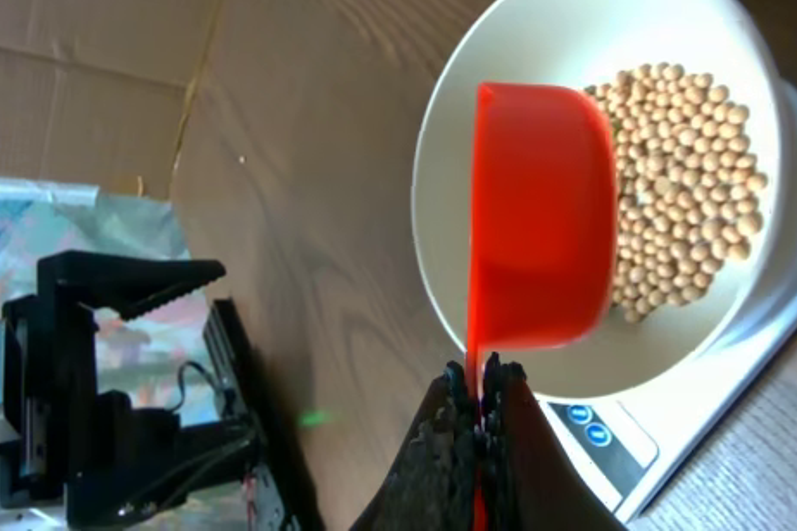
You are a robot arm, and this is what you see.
Q1. The blue MODE button at <599, 437> or the scoop at <542, 162>, which one's closer?
A1. scoop

Q2. what depth is the bowl at <615, 11> at
Give it in inches. Roughly is fine. Just the number.
A2. 9

Q3. How far apart are the blue MODE button at <599, 437> and the bowl at <615, 11> in real space, point to point in inches? Roughly is fine. Just the number.
A3. 8

Q4. Give me the longest visible dimension of the scoop at <542, 162>. Give it in inches. Roughly is fine. Just the number.
A4. 2

